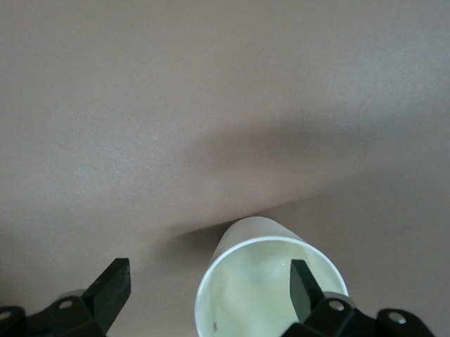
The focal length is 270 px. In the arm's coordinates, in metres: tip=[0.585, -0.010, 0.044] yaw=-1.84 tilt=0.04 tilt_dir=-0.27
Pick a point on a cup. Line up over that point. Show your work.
Cup: pixel (242, 300)
Spot straight below the gripper: (210, 274)
Error right in the image ≈ 0.021 m
Error up in the image ≈ -0.031 m
Image right, in the arm's axes = (cos(yaw), sin(yaw)) = (cos(-1.84), sin(-1.84)) = (-0.266, -0.964)
Image up, in the arm's axes = (-sin(yaw), cos(yaw)) = (0.964, -0.266)
Move = error right × image right + error up × image up = 0.021 × (-0.266, -0.964) + (-0.031) × (0.964, -0.266) = (-0.035, -0.012) m
Target = tip + move = (0.585, -0.010) + (-0.035, -0.012) = (0.550, -0.022) m
Length of the move = √((-0.035)² + (-0.012)²) = 0.037 m
Lined up before moving (within 0.02 m)? 0.037 ≥ 0.02, so no
